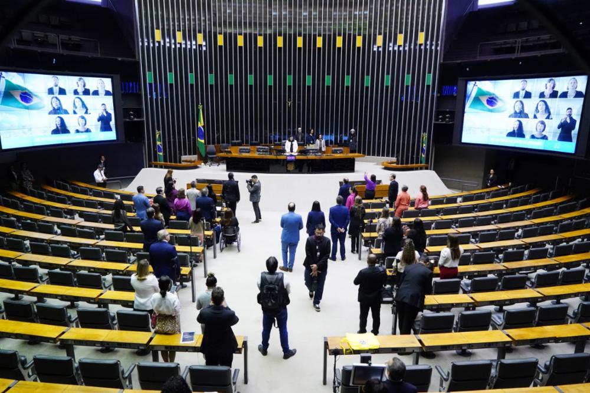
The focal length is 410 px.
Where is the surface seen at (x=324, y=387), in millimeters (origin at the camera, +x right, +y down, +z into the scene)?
(338, 2177, 4609)

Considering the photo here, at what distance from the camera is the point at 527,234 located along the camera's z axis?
871 centimetres

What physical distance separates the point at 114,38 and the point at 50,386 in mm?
15716

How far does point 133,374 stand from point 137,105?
13979 mm

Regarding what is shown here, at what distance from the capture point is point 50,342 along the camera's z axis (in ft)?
14.6

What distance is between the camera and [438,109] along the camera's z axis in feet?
57.1

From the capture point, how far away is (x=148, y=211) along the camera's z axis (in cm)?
668

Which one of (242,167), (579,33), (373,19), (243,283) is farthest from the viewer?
(373,19)

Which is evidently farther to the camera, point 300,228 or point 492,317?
point 300,228

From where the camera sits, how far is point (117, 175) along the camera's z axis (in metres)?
16.9

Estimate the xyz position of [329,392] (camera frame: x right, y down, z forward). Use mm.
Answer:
(386, 2188, 4535)

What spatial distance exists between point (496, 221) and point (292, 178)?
654cm

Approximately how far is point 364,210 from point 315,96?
1168 cm

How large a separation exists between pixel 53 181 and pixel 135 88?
510 centimetres

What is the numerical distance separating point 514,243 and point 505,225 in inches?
54.4

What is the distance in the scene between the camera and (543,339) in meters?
4.57

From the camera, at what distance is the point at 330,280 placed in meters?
7.71

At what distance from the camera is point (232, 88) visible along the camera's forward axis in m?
18.9

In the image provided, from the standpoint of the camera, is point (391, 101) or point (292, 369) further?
point (391, 101)

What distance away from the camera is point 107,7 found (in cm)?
1591

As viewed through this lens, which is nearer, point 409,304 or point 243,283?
point 409,304

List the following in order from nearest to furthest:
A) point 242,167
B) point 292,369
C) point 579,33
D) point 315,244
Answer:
1. point 579,33
2. point 292,369
3. point 315,244
4. point 242,167

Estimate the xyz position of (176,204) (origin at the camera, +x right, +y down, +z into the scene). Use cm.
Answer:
(-270, 17, 926)
